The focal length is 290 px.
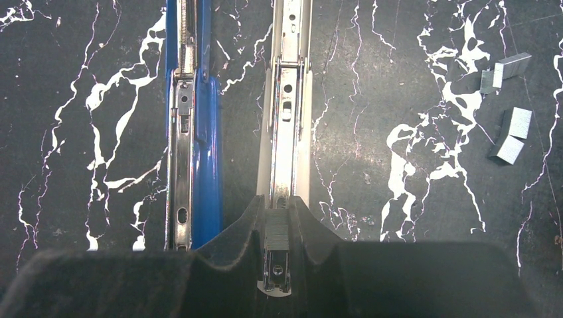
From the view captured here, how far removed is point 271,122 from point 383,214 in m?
0.10

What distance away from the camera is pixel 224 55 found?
8.05 inches

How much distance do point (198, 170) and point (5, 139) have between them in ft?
0.49

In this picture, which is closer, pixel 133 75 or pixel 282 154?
pixel 282 154

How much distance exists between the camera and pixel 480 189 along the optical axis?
7.62 inches

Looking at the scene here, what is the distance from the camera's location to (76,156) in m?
0.20

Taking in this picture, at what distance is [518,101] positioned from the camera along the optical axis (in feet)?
0.65

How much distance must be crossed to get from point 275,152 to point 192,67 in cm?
7.5

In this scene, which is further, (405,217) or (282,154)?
(405,217)

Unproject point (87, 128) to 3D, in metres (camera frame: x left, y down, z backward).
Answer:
(0.138, -0.024, -0.203)

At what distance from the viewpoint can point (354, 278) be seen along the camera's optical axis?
0.04m

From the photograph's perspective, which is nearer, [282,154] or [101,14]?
[282,154]

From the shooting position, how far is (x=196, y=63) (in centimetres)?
18.1

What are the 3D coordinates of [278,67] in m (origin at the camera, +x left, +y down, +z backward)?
(0.002, -0.058, -0.178)

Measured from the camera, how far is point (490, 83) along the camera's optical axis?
18.9 cm

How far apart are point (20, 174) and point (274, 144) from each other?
18.5 centimetres

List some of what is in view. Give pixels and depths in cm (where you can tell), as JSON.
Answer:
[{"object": "white stapler", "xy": [287, 106], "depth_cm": 17.5}, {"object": "staple strip", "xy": [277, 232]}, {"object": "black marbled table", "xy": [411, 79], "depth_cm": 20.0}]

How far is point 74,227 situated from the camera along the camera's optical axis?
0.20 meters
